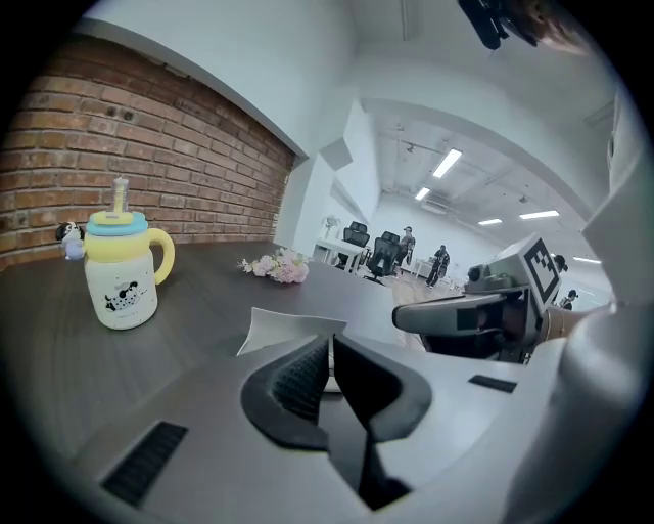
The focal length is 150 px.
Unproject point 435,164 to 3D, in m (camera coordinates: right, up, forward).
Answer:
(2.602, 2.324, 2.889)

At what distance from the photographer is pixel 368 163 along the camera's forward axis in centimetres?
267.3

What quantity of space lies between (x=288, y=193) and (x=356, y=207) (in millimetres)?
2155

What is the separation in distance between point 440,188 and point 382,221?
7.229ft

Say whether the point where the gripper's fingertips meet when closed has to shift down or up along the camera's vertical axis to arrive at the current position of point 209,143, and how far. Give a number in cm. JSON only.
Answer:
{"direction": "up", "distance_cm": 60.0}

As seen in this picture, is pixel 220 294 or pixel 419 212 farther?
pixel 419 212

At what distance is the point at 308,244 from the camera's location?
4.602ft

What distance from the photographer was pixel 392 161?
3.51m

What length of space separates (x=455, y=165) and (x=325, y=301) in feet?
13.97

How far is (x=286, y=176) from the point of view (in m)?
1.10

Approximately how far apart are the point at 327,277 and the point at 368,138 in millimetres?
2775

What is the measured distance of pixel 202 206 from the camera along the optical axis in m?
0.61

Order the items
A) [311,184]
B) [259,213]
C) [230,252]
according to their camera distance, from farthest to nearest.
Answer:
[311,184], [259,213], [230,252]

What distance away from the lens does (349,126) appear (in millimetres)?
965

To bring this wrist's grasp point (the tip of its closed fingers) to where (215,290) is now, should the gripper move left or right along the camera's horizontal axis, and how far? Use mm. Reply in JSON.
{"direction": "left", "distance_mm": 267}

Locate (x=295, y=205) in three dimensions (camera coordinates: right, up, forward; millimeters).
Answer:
(-244, 427, 1129)

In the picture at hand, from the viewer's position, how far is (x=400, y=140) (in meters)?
2.52

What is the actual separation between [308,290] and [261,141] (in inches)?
36.68

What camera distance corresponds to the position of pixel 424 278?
179.78 inches

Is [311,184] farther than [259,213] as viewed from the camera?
Yes

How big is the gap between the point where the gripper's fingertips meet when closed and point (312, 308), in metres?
0.28

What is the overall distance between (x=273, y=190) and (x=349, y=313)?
101.2cm

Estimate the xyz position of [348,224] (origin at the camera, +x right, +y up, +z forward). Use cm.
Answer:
(47.6, 80.6, 335.5)

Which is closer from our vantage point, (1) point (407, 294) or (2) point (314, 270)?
(2) point (314, 270)

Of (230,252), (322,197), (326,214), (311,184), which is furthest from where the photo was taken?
(326,214)

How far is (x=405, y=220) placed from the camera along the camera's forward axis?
4.80 meters

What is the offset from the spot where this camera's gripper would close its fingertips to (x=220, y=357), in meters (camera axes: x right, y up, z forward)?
(-0.159, -0.083, 0.059)
